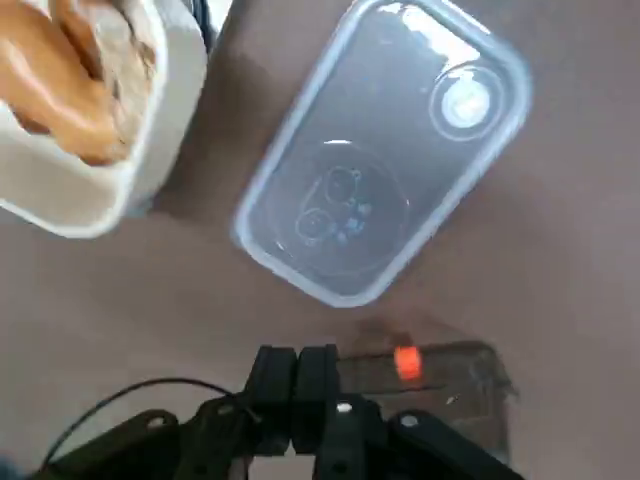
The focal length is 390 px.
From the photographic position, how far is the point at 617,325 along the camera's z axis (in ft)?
0.853

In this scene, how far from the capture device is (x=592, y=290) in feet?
0.829

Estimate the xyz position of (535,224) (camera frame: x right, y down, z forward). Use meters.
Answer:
(0.133, -0.012, 0.240)

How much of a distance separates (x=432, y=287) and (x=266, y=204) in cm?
12.7

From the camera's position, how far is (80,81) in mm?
166

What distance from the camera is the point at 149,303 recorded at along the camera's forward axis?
31.0cm

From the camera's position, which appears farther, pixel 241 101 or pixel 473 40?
pixel 241 101

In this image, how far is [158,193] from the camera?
26.9 cm

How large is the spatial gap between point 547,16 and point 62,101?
0.236 meters

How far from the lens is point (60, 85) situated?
0.163 meters

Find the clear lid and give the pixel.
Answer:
(385, 166)

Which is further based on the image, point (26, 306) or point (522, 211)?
point (26, 306)

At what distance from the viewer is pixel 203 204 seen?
267 mm

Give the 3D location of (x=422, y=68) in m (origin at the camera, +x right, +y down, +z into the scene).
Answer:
(0.055, -0.098, 0.214)

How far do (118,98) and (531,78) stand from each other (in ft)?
0.688

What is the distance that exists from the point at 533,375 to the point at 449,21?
9.77 inches

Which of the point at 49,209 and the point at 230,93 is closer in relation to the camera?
the point at 49,209

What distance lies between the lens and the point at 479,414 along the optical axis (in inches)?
12.10
